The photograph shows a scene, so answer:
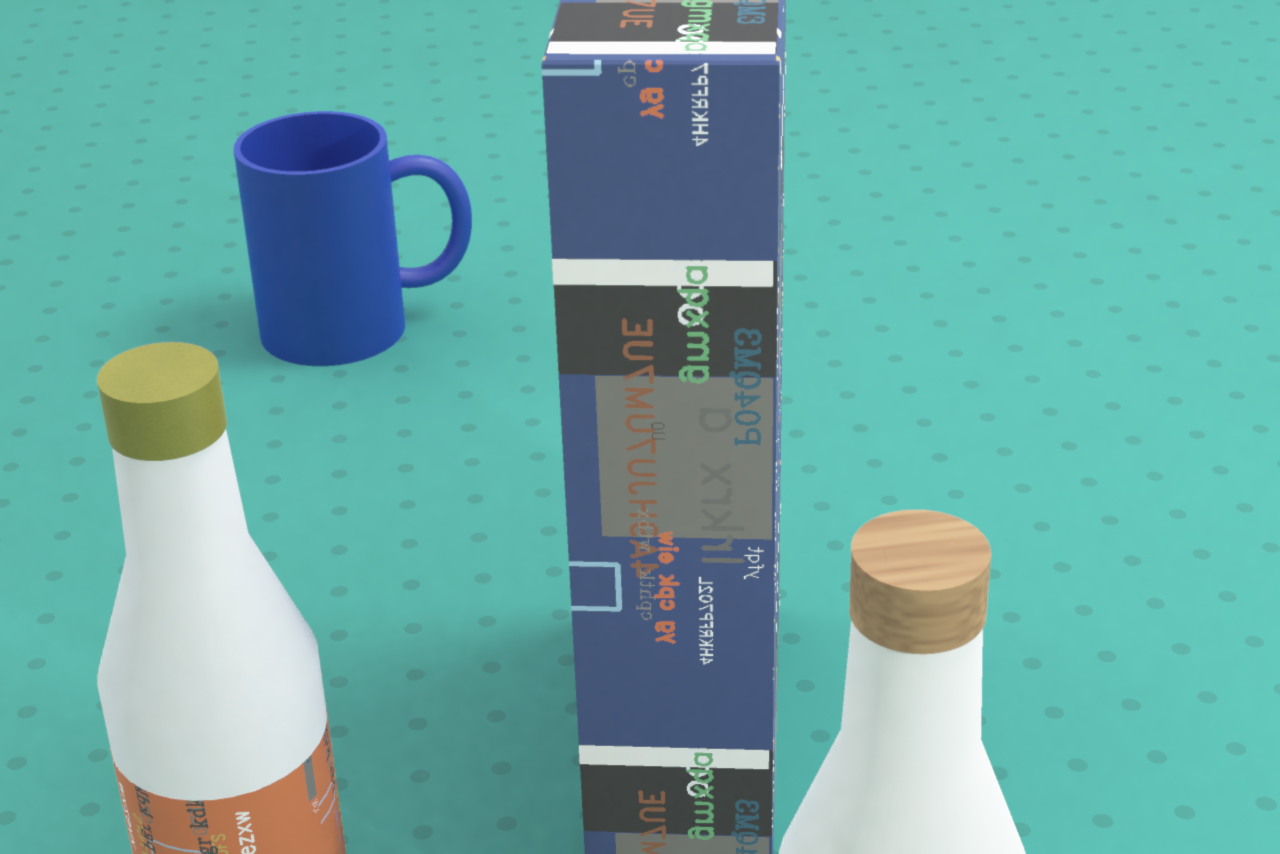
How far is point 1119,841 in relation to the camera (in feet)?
2.296

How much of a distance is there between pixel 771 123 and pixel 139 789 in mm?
247

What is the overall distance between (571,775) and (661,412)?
0.731 feet

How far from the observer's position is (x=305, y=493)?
0.892 meters

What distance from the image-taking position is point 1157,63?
1266 millimetres

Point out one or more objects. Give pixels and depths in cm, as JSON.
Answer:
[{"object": "mug", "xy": [333, 235], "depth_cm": 94.8}]

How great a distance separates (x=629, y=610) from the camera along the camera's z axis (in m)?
0.590

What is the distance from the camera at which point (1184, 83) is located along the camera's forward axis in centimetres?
123.9

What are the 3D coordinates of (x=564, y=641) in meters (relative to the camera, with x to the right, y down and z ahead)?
(-0.029, 0.082, 0.800)

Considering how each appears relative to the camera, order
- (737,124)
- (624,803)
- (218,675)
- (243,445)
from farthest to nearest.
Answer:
(243,445) > (624,803) > (218,675) > (737,124)

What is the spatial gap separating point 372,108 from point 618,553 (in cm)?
71.4

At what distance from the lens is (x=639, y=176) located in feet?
1.699

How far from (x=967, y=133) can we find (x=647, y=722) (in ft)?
2.151

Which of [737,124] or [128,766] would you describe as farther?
[128,766]

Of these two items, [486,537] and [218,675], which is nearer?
[218,675]

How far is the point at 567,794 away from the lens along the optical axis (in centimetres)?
72.7

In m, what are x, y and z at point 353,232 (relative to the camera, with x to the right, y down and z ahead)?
(-0.131, -0.089, 0.952)

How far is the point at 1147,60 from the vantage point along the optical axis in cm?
127.1
